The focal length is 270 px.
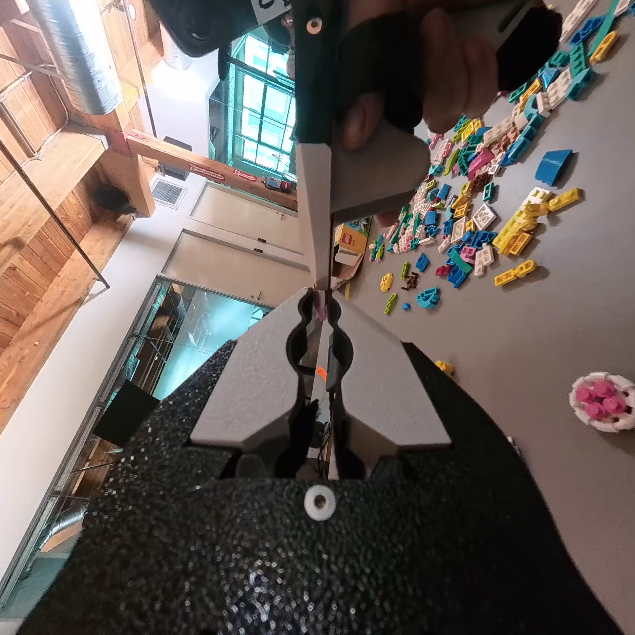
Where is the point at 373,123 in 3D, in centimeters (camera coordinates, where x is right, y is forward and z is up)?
(2.4, 11.2, 8.2)

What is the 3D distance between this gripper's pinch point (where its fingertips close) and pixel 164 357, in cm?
421.6

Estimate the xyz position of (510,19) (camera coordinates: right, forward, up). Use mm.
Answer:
(84, 116, 129)

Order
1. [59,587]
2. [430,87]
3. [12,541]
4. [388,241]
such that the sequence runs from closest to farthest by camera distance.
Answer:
[59,587]
[430,87]
[388,241]
[12,541]

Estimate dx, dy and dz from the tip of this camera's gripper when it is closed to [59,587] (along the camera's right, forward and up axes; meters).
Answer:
(-0.042, -0.109, -0.059)

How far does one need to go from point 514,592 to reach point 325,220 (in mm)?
122

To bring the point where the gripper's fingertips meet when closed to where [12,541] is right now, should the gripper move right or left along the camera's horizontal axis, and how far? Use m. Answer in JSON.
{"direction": "left", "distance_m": 2.925}

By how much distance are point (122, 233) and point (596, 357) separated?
5.064 meters

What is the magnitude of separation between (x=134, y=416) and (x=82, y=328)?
294.9cm

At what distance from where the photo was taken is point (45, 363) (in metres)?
3.148

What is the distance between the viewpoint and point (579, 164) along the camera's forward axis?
0.183m

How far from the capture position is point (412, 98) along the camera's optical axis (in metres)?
0.114

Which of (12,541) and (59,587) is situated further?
(12,541)

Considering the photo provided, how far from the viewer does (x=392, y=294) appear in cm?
38.2

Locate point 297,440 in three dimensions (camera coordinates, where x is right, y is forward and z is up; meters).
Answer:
(-0.036, 0.478, -0.221)

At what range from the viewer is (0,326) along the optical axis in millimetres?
2875

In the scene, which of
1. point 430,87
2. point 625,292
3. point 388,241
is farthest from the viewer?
point 388,241

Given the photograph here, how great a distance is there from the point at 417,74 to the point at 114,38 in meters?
5.387

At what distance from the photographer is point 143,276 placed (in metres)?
3.917

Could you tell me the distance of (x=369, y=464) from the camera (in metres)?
0.072

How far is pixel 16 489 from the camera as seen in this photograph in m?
2.687

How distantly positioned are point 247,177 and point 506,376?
156.09 inches

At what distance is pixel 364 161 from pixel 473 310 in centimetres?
17.9

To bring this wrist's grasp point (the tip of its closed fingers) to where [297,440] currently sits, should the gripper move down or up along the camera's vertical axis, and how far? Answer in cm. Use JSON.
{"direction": "down", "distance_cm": 23.5}

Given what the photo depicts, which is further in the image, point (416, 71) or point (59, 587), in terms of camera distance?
point (416, 71)

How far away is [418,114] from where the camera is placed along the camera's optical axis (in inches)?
4.67

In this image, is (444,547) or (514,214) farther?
(514,214)
